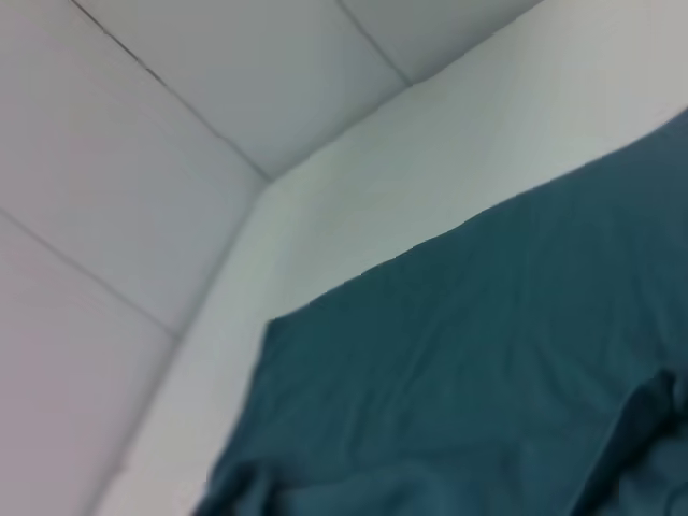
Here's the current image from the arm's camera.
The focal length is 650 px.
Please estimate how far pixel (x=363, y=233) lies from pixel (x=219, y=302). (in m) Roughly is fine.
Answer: Estimated: 0.34 m.
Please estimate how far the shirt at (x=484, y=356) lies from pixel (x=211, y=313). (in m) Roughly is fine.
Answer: Estimated: 0.62 m.
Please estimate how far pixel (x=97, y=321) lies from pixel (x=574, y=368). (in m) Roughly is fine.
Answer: Estimated: 0.74 m.
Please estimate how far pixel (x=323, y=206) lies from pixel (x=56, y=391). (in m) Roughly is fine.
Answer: Estimated: 0.44 m.
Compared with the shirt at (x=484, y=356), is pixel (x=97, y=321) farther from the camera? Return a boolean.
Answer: True
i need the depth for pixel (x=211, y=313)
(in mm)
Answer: I'd estimate 1012 mm.
